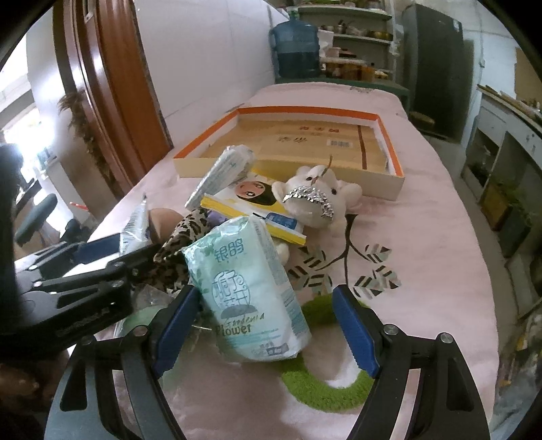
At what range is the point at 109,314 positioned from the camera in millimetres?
78

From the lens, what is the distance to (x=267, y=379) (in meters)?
0.109

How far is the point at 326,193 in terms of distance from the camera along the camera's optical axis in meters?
0.128

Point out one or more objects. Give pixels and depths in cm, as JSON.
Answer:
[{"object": "orange-rimmed shallow box", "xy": [396, 159], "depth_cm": 20.4}, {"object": "pink bed cover", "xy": [423, 237], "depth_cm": 16.5}, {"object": "white plush toy", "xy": [318, 200], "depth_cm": 11.9}, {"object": "yellow-edged pack", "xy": [257, 206], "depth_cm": 15.7}]

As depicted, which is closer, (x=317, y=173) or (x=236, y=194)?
(x=317, y=173)

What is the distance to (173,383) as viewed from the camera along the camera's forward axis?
0.353 ft

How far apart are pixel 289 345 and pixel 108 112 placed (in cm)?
43.6

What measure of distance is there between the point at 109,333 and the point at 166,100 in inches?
16.78

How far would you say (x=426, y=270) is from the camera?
0.466 ft

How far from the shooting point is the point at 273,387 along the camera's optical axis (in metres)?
0.105

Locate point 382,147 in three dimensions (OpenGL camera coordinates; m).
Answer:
(0.177, 0.128, -0.266)

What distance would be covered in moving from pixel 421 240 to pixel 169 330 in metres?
0.214

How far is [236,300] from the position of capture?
0.326 ft

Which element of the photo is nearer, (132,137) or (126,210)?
(126,210)

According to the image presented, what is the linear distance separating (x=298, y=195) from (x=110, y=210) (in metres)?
0.661

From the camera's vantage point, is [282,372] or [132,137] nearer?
[282,372]

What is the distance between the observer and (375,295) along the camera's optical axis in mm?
138

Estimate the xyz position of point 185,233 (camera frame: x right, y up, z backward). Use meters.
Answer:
(-0.057, -0.002, -0.139)
